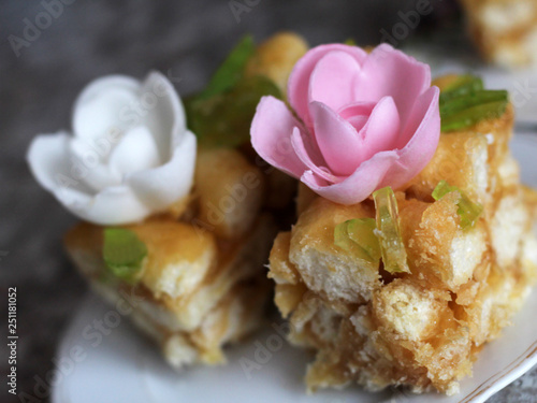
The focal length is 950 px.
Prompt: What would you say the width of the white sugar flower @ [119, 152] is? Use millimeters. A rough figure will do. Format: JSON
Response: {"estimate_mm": 38}

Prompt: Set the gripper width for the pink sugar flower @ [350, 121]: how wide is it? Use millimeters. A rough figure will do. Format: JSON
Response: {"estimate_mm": 40}

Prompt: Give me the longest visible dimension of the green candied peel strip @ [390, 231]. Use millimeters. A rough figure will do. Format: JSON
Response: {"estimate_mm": 17}

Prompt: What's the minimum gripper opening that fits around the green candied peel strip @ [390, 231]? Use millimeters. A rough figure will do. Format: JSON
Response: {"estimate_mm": 5}

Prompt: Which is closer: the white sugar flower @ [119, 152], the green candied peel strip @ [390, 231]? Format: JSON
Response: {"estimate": "green candied peel strip"}

